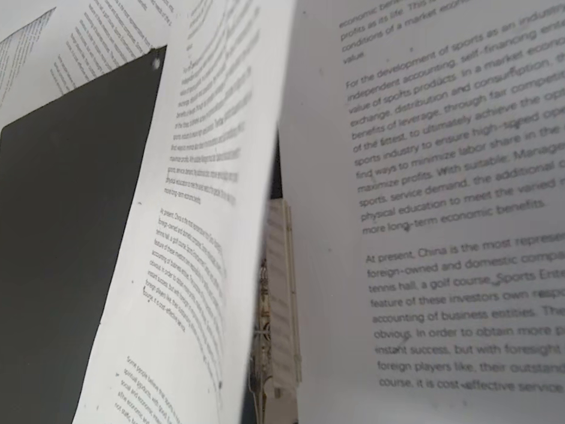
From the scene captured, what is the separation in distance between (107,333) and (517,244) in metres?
0.204

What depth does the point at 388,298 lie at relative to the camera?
163 mm

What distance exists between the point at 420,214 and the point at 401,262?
0.018 metres

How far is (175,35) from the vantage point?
0.801ft

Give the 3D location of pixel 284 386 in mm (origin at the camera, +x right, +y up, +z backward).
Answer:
(0, -71, -175)

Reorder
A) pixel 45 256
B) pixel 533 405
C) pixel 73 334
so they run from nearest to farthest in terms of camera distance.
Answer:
pixel 533 405
pixel 73 334
pixel 45 256

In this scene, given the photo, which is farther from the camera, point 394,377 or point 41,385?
point 41,385

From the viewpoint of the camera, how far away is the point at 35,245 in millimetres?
278

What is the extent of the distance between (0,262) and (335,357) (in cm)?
28.2

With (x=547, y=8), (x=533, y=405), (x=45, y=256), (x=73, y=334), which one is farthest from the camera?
(x=45, y=256)

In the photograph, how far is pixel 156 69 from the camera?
0.247 m

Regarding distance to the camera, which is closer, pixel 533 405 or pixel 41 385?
pixel 533 405

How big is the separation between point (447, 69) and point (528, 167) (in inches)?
1.79

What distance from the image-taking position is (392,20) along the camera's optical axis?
18.6 centimetres

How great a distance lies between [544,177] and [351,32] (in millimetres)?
95

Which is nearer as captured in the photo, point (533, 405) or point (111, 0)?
point (533, 405)

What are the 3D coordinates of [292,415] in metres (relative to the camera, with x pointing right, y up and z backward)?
(0.003, -0.081, -0.170)

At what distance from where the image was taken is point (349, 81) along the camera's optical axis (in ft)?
0.617

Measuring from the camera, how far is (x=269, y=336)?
0.595 ft

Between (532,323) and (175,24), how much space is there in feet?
0.748

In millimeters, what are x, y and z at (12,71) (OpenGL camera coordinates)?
(-244, 119, -339)

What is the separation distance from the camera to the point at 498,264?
0.495ft

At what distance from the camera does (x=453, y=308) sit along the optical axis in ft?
0.504
